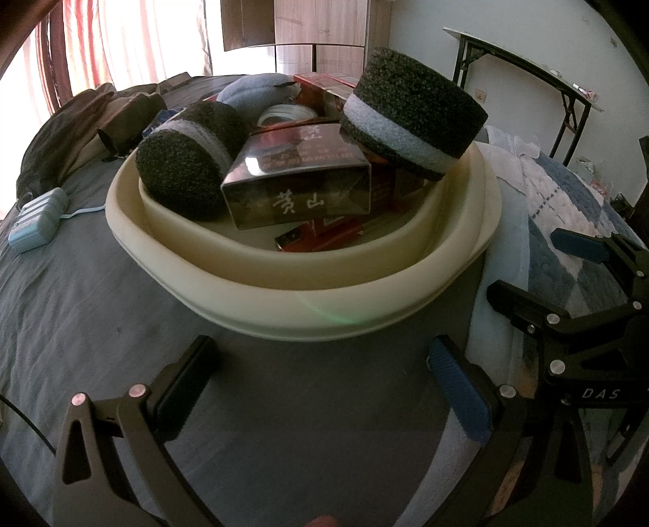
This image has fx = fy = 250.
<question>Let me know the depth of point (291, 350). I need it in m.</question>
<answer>0.121 metres</answer>
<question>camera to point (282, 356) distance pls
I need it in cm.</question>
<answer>11.9 centimetres</answer>
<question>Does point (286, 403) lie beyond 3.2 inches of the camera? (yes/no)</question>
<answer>Yes</answer>
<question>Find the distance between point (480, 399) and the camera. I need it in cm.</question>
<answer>6.2 centimetres</answer>
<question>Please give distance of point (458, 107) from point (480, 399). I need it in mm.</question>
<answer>104 millimetres</answer>
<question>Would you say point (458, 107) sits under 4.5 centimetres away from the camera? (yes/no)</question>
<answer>No</answer>
